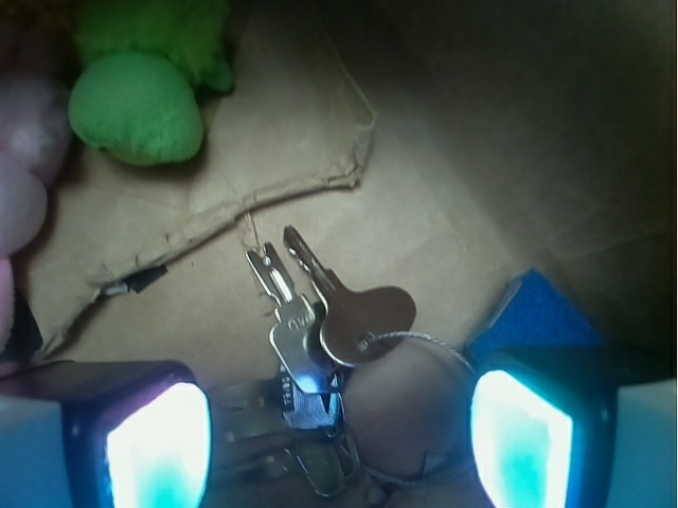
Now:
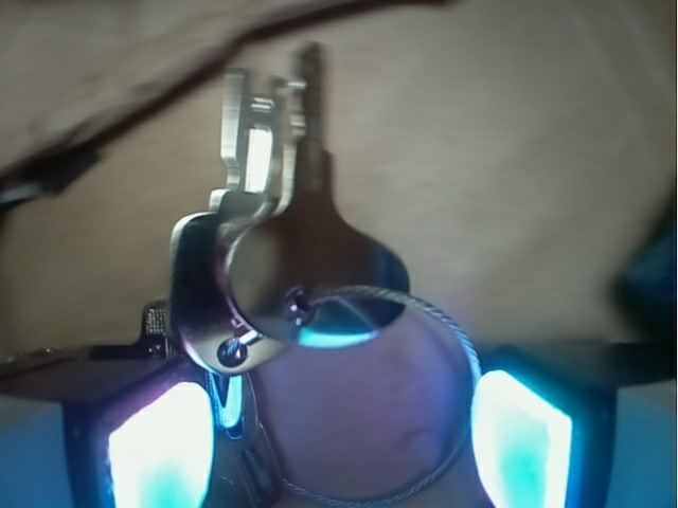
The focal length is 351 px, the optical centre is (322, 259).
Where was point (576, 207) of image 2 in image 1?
[426, 296]
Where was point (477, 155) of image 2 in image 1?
[366, 269]
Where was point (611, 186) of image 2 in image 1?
[448, 283]
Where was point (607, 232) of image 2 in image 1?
[448, 309]
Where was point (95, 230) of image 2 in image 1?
[159, 310]
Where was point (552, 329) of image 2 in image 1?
[419, 368]
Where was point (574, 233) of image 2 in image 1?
[426, 311]
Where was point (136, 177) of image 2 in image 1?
[184, 282]
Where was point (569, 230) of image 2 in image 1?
[423, 309]
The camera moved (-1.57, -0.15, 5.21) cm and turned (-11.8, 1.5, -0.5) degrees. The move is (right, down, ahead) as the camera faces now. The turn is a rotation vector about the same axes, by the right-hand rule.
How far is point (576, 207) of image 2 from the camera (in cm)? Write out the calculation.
Same point in image 1: (426, 296)
Lens distortion: too large to triangulate
Estimated depth ≈ 6.1 cm
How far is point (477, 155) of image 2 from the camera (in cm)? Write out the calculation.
Same point in image 1: (366, 269)
Lens distortion: small
Without the rotation = (366, 269) rotated by (11.8, -1.5, 0.5) degrees = (357, 196)
Disparity in x = 357 − 477 = -120 px
Pixels from centre = 357 − 322 = 35 px
Depth = (focal length × move right − pixels from centre × move ahead) ÷ disparity = (351 × (-1.57) − 35 × 5.21) ÷ (-120) = (-551.07 − 182.35) ÷ (-120) = -733.42 ÷ (-120) = 6.1 cm
